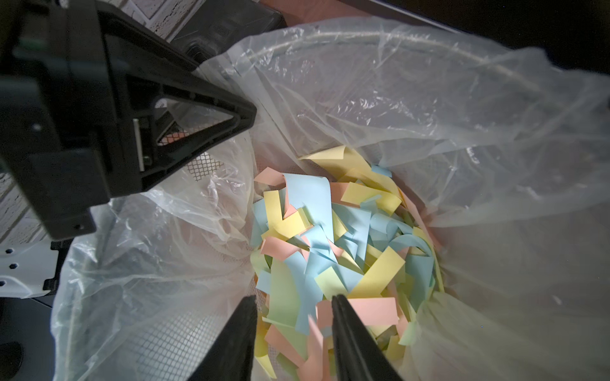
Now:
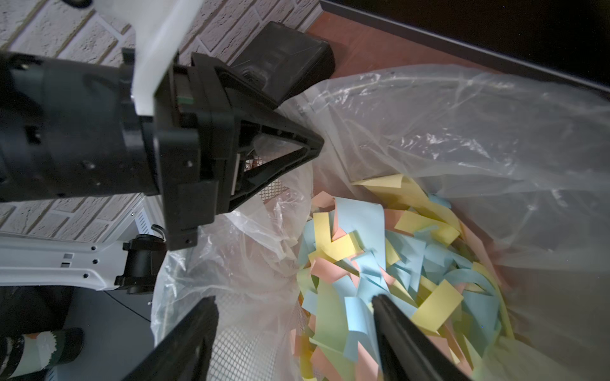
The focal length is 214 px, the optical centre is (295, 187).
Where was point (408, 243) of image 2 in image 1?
[354, 214]
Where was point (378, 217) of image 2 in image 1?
[325, 191]
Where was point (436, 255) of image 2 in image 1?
[381, 224]
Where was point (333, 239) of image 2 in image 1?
[284, 217]
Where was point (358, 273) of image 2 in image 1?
[309, 248]
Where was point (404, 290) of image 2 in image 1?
[351, 260]
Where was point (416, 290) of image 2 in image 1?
[363, 258]
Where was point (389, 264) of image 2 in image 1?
[337, 236]
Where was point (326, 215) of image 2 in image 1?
[276, 193]
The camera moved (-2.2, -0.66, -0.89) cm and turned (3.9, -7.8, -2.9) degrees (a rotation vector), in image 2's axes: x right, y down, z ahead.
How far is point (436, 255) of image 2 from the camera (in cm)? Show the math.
Match in image 1: (381, 224)
Lens distortion: small
Corrected for the turn = (381, 224) rotated by (-3.9, 7.8, 2.9) degrees = (416, 248)
Shift in x = 416 - 436 = -20 px
Pixels from centre = 416 - 295 = 121 px
Depth = (focal length · move right - pixels from centre · move ahead) / shift = (214 · (-2.2) - 121 · (-0.89)) / (-20) = (-470.8 - (-107.69)) / (-20) = -363.11 / (-20) = 18.2 cm
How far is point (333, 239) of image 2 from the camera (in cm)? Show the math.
Match in image 1: (284, 217)
Lens distortion: small
Corrected for the turn = (284, 217) rotated by (-3.9, 7.8, 2.9) degrees = (311, 232)
Shift in x = 311 - 333 = -22 px
Pixels from centre = 311 - 295 = 16 px
Depth = (focal length · move right - pixels from centre · move ahead) / shift = (214 · (-2.2) - 16 · (-0.89)) / (-22) = (-470.8 - (-14.24)) / (-22) = -456.56 / (-22) = 20.8 cm
